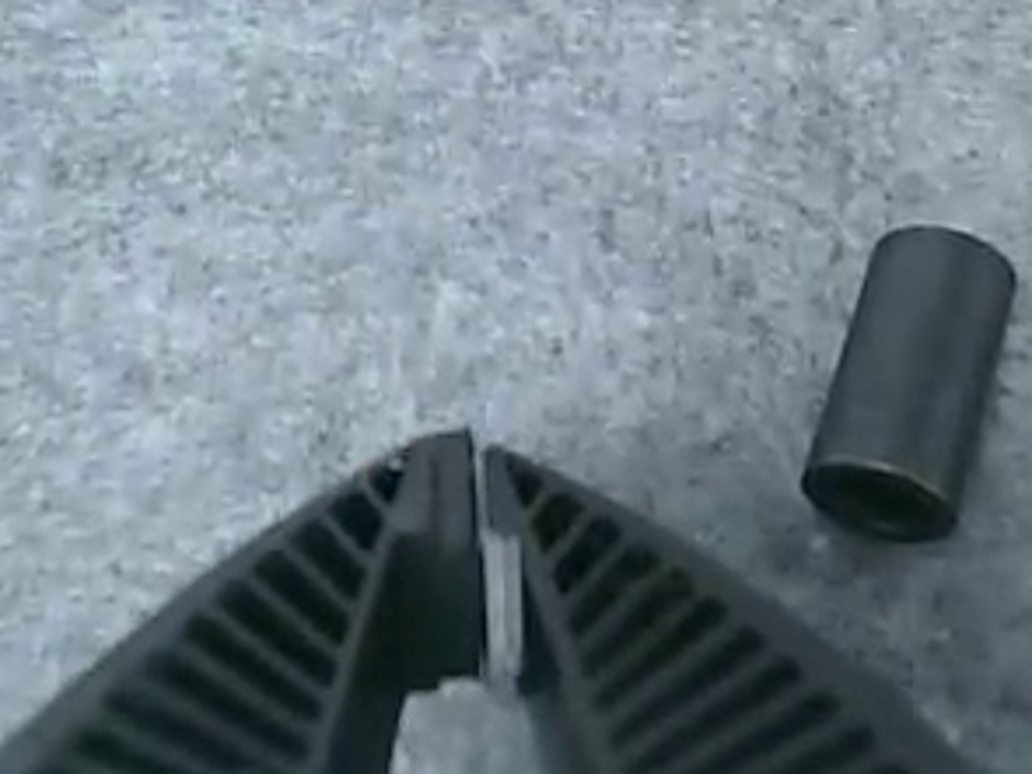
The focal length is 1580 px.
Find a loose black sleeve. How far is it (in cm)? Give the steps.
Position in the image: (914, 383)
Endpoints: (868, 538), (961, 234)
Size in the image = √((961 - 868)² + (538 - 234)²) = 318 px
Physical size ≈ 3.8 cm
Distance = focal length × physical size / size in the image = 1580 × 3.8 / 318 = 18.9 cm
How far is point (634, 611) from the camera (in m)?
0.103
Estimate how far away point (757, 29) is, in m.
0.228
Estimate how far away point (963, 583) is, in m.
0.183
